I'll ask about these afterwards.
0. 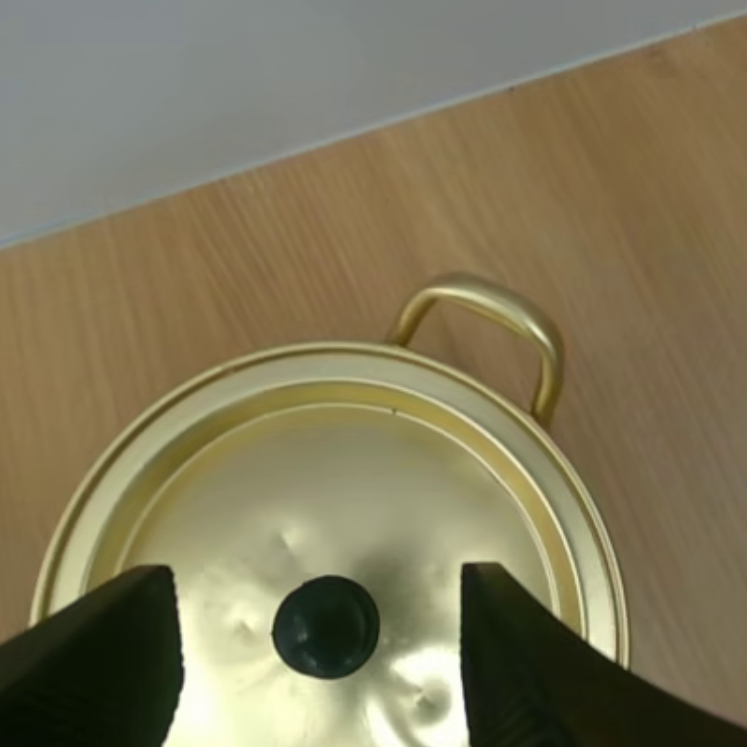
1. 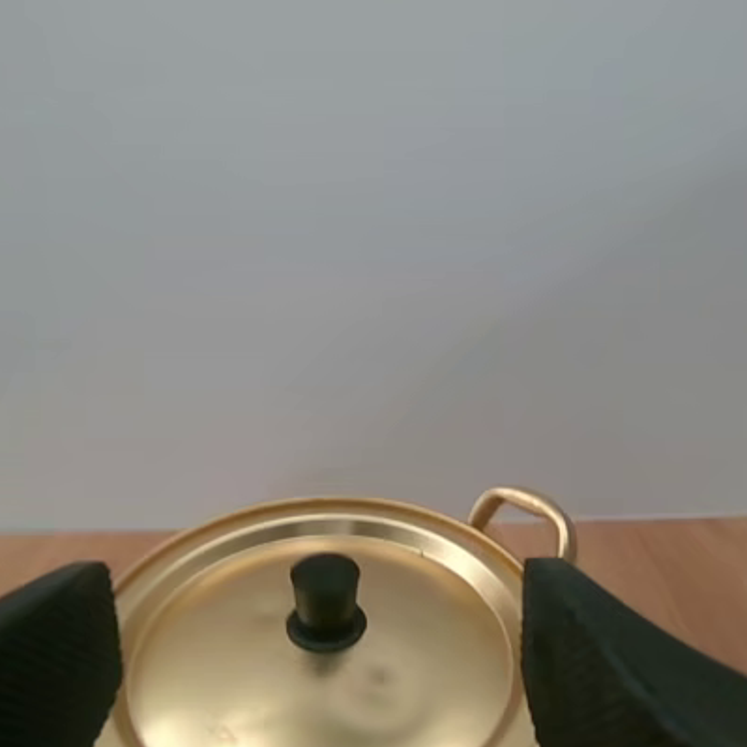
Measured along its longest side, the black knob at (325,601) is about 0.032 m.
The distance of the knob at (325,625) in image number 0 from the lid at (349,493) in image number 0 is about 0.042 m.
